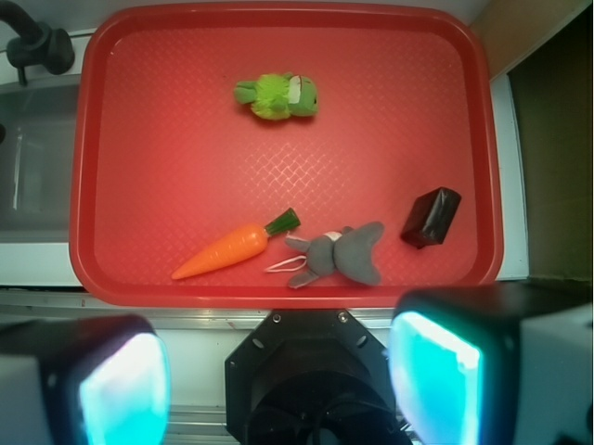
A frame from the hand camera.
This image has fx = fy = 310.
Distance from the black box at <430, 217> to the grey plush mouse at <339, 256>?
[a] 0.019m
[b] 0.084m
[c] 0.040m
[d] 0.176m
[b]
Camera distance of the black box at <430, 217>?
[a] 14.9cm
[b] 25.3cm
[b]
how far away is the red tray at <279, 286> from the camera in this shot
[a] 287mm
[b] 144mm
[a]
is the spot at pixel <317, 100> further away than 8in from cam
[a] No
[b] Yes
[b]
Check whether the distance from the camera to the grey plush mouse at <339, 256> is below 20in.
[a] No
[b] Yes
[b]
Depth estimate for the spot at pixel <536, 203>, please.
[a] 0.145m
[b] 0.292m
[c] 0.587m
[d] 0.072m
[b]
